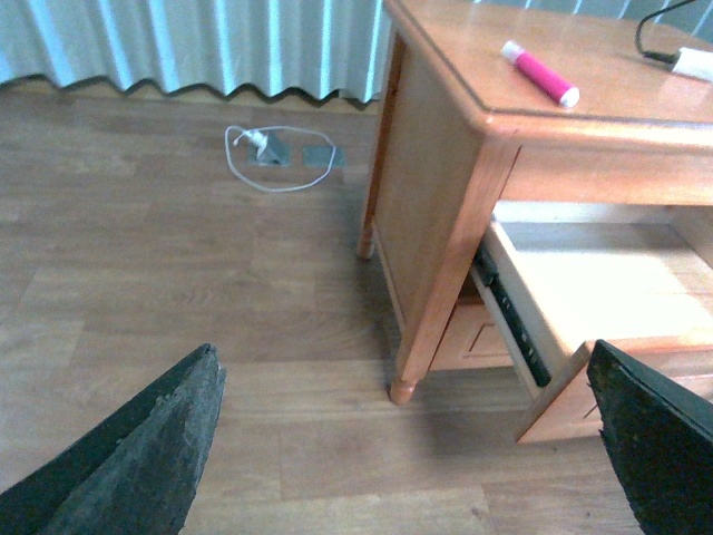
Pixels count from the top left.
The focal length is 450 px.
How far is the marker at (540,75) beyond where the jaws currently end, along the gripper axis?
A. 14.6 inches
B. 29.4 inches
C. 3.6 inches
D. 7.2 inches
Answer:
A
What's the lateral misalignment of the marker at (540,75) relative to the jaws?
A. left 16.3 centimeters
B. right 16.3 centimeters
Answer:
B
